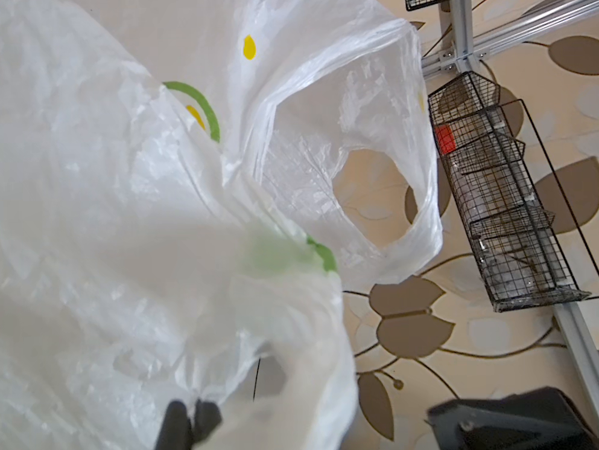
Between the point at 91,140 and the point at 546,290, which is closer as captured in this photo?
the point at 91,140

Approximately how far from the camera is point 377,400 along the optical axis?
2.852 feet

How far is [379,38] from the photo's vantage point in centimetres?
23.1

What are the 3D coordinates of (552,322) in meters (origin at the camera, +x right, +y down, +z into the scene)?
(0.401, 0.147, 0.817)

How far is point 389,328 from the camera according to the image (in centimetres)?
89.5

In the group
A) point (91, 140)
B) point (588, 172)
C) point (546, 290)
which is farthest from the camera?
point (588, 172)

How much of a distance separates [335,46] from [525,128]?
0.79 m

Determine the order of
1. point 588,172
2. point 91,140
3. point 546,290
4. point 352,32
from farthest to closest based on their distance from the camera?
point 588,172, point 546,290, point 352,32, point 91,140

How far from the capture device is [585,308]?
805 mm

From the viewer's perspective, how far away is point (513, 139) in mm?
843

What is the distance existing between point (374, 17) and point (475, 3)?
2.481ft

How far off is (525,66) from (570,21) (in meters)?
0.10

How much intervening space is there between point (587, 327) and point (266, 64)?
78.7cm

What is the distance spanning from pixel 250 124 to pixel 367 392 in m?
0.80

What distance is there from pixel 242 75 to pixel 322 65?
51 millimetres

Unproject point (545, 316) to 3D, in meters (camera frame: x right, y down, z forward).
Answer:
(0.392, 0.140, 0.821)

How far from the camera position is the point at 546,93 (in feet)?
2.96

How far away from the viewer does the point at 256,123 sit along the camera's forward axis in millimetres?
182

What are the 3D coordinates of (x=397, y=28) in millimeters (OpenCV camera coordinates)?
(51, -102, 237)

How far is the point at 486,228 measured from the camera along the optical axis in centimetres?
79.5

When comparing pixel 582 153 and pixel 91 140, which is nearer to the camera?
pixel 91 140

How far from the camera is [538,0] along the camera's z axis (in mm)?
897

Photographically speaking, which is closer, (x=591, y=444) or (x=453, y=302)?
(x=591, y=444)
